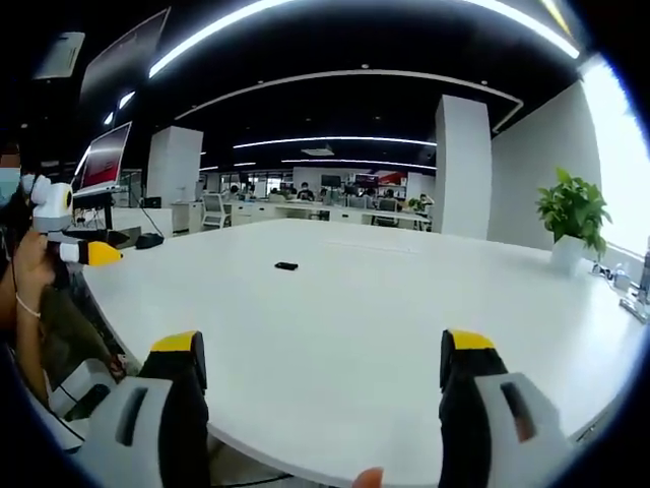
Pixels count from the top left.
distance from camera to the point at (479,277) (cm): 41
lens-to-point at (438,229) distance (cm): 267
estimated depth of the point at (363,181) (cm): 517
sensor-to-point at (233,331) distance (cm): 20
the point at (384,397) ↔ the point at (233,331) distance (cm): 17
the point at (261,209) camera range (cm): 306
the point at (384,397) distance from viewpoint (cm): 13
